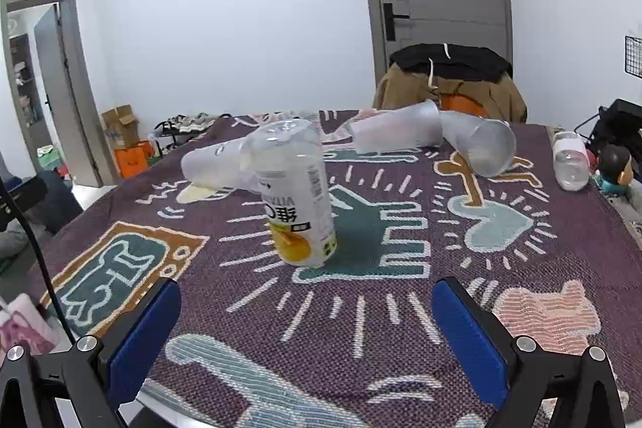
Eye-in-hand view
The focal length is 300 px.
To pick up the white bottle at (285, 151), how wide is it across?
It measures about 58 mm.
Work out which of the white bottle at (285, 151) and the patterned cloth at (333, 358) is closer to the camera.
The patterned cloth, I think.
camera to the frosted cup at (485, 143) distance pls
Its depth is about 369 mm.
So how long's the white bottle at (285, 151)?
It comes to about 136 mm.
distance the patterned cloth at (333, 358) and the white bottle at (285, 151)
The distance is about 164 mm.
